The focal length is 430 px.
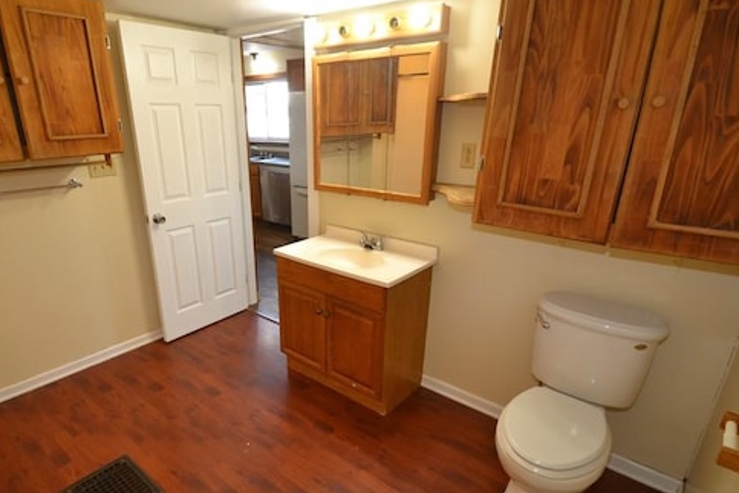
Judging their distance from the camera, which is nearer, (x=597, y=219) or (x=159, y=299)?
(x=597, y=219)

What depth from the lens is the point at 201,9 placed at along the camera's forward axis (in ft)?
7.75

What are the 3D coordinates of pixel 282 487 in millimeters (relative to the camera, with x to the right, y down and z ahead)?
(-386, 1056, 1789)

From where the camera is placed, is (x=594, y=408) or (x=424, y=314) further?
(x=424, y=314)

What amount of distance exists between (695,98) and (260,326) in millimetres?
2713

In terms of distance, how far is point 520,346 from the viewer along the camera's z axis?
7.17ft

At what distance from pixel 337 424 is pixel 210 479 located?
2.23 ft

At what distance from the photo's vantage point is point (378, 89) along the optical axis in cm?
233

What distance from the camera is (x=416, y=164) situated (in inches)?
90.0

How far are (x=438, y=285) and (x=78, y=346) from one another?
223cm

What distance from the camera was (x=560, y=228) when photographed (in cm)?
172

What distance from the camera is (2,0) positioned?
171 cm

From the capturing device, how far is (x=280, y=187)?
558 cm

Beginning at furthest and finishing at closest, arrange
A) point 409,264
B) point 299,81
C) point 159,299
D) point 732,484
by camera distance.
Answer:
point 299,81 → point 159,299 → point 409,264 → point 732,484

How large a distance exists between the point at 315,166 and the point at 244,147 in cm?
74

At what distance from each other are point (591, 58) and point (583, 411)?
4.17 feet

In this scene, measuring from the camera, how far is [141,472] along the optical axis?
5.89ft

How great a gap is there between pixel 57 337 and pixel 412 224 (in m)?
2.21

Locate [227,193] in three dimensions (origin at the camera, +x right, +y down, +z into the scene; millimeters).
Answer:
(-1040, -377, 3030)

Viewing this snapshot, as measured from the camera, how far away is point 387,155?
239 cm

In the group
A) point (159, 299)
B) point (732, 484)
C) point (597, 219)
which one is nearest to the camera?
point (732, 484)

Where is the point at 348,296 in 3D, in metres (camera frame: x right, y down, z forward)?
(-0.12, 0.26, 2.17)

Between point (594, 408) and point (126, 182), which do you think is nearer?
point (594, 408)
